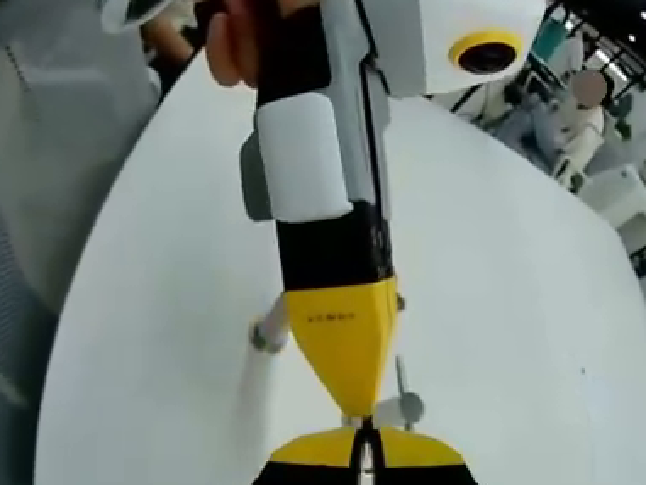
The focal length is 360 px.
### Would you say the spot at (163, 299) is behind the spot at (99, 445), depth-wise, from the camera's view?
Yes

### How long would a straight line from the spot at (585, 326) to the spot at (99, 445) be?
About 62 cm

### How much distance separates the camera from the spot at (553, 270)?
About 48 cm

### For the spot at (585, 326) and the spot at (168, 148), whose distance to the camera is larger?
The spot at (585, 326)

### How far does the spot at (553, 270) sit from the spot at (190, 109)?
About 55 cm

### How far apart, point to point, are the spot at (163, 299) and the spot at (168, 148)?
About 15 cm

### How far off is the spot at (190, 109) from whoever took this picture?
About 34 cm

### Find the depth of the spot at (407, 226).
About 37 cm

